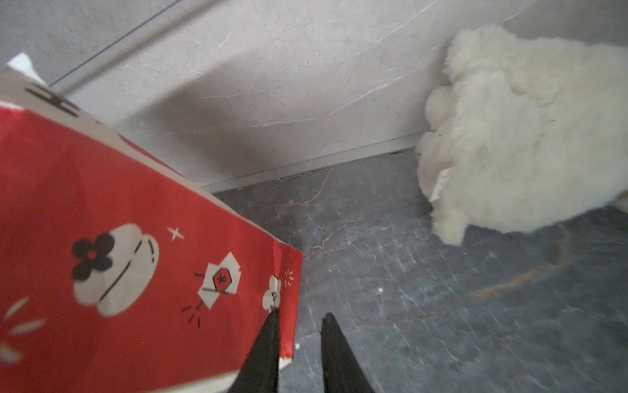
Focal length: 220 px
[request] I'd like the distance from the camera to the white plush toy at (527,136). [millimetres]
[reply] Roughly 151 millimetres.
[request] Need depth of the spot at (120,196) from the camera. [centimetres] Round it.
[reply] Roughly 11 centimetres.
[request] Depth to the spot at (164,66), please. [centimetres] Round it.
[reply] Roughly 25 centimetres.
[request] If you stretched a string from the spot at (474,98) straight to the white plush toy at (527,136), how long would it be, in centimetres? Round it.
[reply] Roughly 4 centimetres.
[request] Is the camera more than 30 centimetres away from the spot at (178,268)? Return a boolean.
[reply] False
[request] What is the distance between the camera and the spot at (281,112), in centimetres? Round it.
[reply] Roughly 29 centimetres.
